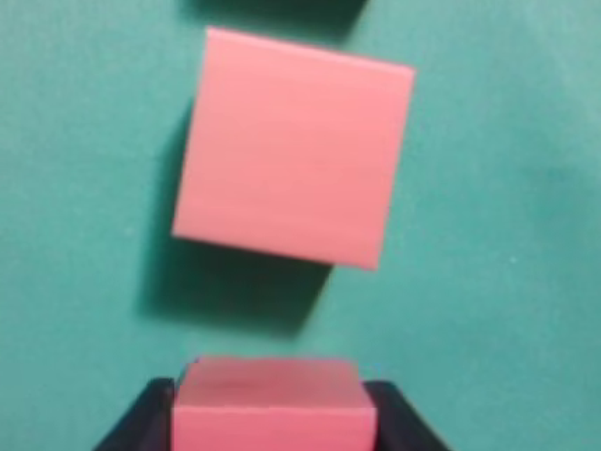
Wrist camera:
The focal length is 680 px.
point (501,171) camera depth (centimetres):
13.1
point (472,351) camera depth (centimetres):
13.3
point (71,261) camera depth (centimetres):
12.4
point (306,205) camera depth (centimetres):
9.9
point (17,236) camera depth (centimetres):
12.2
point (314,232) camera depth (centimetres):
10.0
